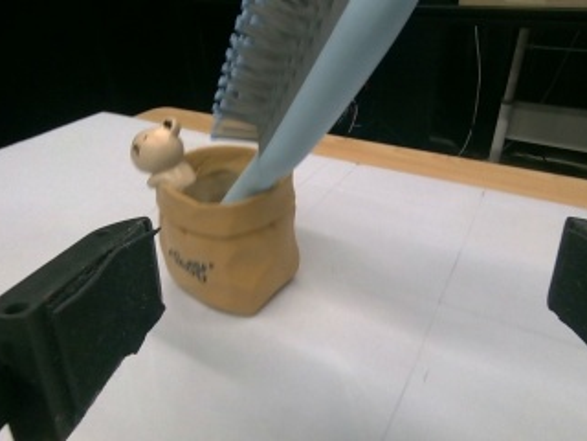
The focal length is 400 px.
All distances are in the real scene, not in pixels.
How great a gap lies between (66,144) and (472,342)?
472 millimetres

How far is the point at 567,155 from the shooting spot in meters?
1.770

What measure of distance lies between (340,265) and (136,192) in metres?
0.210

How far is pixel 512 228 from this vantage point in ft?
0.952

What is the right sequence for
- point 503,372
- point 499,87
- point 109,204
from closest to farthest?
point 503,372
point 109,204
point 499,87

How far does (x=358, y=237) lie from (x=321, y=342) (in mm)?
99

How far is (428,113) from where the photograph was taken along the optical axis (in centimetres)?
153.8

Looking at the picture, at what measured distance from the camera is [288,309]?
0.237 metres

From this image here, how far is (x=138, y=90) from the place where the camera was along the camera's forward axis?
137.8cm

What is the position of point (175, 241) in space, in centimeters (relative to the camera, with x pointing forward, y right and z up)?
(22.4, -6.5, -1.2)

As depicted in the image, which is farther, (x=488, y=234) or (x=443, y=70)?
(x=443, y=70)

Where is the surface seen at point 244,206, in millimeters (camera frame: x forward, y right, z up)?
(195, -23, 7)

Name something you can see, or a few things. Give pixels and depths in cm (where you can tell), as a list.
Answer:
- pot [232,243]: 20.5 cm
- brush [299,74]

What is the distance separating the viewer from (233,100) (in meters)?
0.168

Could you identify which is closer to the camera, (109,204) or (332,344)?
(332,344)

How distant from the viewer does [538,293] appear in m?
0.233

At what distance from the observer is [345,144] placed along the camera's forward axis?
47.7 centimetres

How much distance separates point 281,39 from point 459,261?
18.9 centimetres
